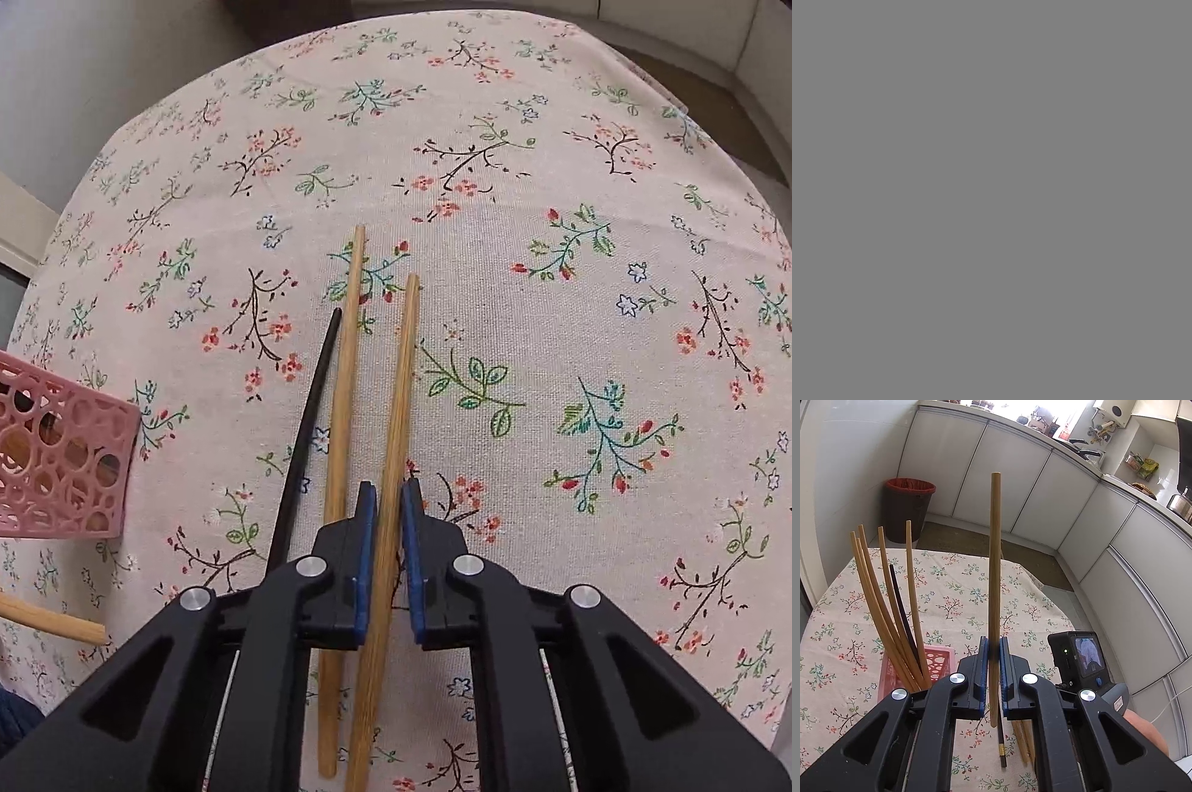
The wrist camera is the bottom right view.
Which object has the greater depth, the surface at (952, 595) or the pink basket at (938, 662)? Format: JSON
Answer:
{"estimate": "surface at (952, 595)"}
Could you check if the surface at (945, 605) is closer to the camera than 700 millimeters? Format: JSON
Answer:
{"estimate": true}
What's the depth of the surface at (1102, 667) in this frame, in millimetres? Format: JSON
Answer:
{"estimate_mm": 192}
